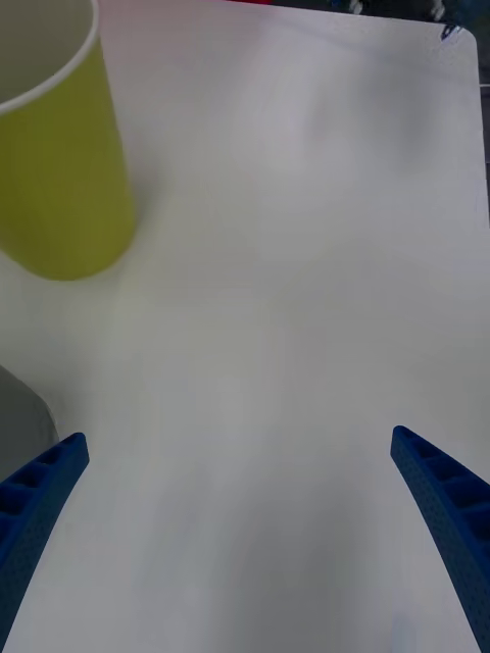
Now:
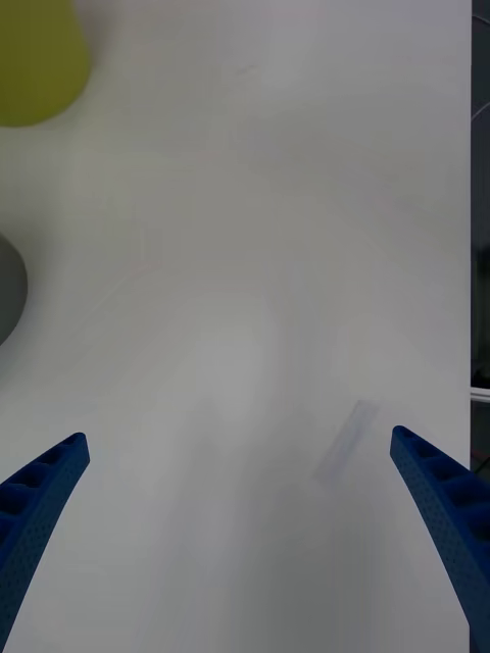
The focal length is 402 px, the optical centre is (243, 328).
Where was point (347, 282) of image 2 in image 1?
[380, 459]
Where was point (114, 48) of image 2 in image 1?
[158, 206]
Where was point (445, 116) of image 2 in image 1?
[470, 290]
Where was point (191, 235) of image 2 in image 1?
[224, 399]
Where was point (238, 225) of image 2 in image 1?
[271, 392]
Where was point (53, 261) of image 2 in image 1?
[83, 419]
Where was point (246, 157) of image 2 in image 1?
[280, 321]
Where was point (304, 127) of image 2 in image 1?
[336, 293]
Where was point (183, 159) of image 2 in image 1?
[218, 319]
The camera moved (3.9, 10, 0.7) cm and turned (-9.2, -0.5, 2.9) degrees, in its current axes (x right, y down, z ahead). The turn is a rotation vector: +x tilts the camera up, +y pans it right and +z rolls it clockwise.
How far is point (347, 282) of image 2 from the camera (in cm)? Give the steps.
Same point in image 1: (380, 459)
Lens distortion: small
Corrected for the turn = (380, 459) rotated by (9.2, 0.5, -2.9) degrees = (383, 384)
Parallax in y = 384 − 282 = 102 px
Pixels from centre = 384 − 328 = 56 px
Depth = (focal length × move down − pixels from centre × move ahead) / parallax = (402 × 10 − 56 × 0.7) / 102 = (4020 − 39.2) / 102 = 3980.8 / 102 = 39.0 cm
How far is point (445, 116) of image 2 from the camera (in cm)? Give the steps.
Same point in image 1: (470, 290)
Lens distortion: small
Corrected for the turn = (470, 290) rotated by (9.2, 0.5, -2.9) degrees = (478, 211)
Parallax in y = 211 − 116 = 95 px
Pixels from centre = 211 − 328 = -117 px
Depth = (focal length × move down − pixels from centre × move ahead) / parallax = (402 × 10 − (-117) × 0.7) / 95 = (4020 − (-81.9)) / 95 = 4101.9 / 95 = 43.2 cm
